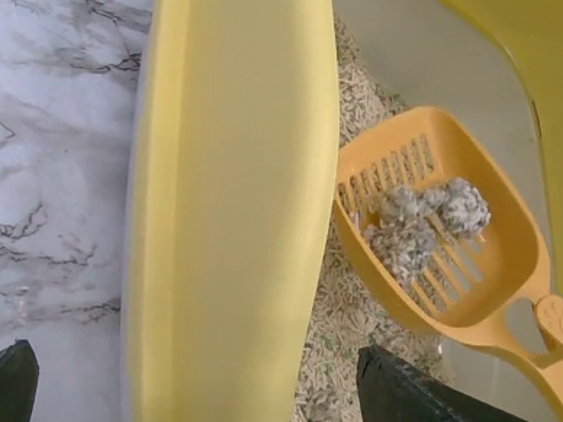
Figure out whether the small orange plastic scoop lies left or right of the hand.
right

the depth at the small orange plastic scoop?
0.276 m

